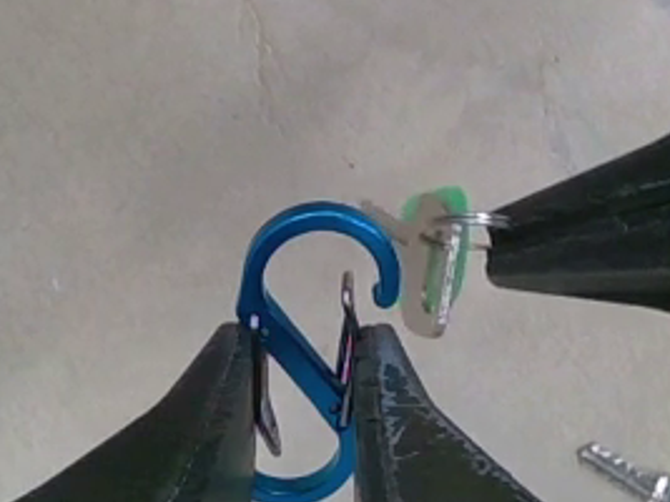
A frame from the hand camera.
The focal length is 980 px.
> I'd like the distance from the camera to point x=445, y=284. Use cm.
About 16.6 cm.
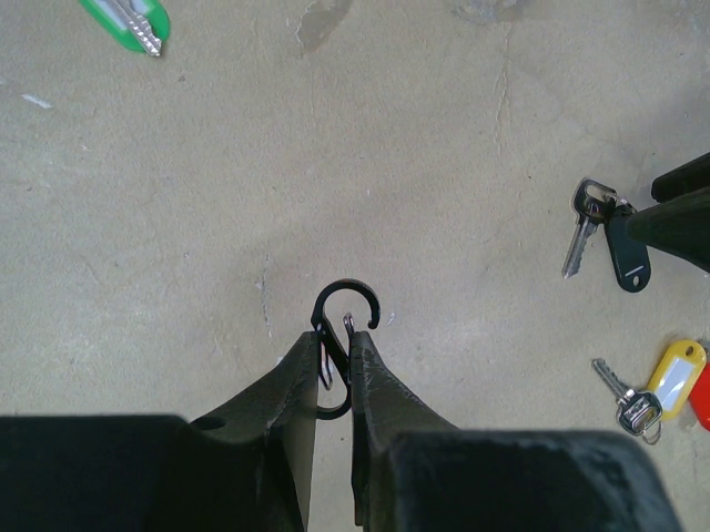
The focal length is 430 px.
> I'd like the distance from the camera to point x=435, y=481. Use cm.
About 3.1 cm.
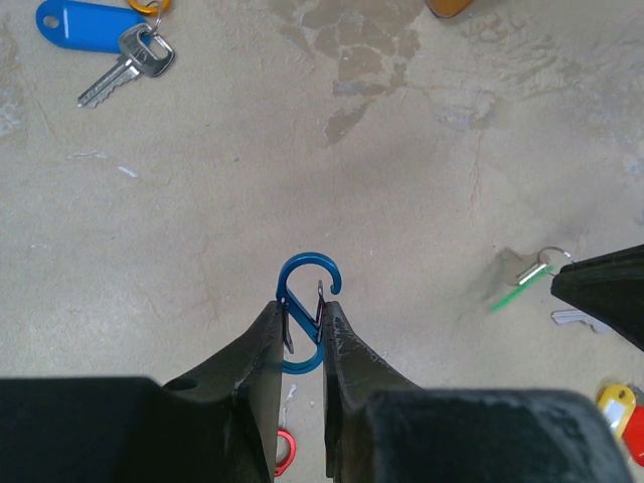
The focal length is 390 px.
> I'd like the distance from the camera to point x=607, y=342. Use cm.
About 27.0 cm.
